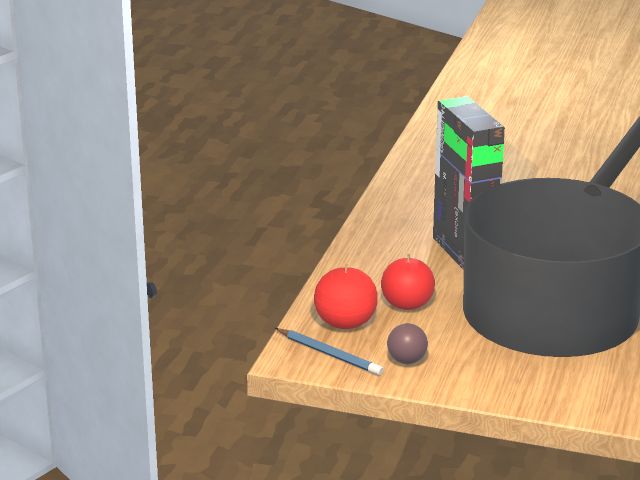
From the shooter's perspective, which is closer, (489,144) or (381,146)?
(489,144)

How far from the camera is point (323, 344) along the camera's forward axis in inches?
68.51

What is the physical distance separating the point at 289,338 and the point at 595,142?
65.0cm

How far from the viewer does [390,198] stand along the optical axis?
2066mm

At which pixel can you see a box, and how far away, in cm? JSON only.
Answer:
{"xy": [463, 167], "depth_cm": 185.1}

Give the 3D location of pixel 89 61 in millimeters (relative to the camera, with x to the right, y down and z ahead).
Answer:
(-352, -273, 2513)

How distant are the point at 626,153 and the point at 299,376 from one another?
0.481 meters

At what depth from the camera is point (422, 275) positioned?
5.888ft

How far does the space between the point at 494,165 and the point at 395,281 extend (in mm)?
177

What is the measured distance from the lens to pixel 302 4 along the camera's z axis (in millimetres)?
5367

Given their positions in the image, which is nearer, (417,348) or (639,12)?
(417,348)

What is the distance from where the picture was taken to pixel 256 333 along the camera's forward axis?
3542 millimetres

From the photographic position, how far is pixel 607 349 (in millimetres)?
1747

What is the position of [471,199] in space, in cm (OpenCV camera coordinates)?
(17.0, -4.6, 184.9)

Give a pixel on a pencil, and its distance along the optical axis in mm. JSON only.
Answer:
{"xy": [332, 351], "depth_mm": 1731}

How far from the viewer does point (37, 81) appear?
8.814 ft

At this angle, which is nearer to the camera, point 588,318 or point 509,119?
point 588,318

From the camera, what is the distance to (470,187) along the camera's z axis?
1.842m

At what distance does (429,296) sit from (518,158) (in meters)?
0.427
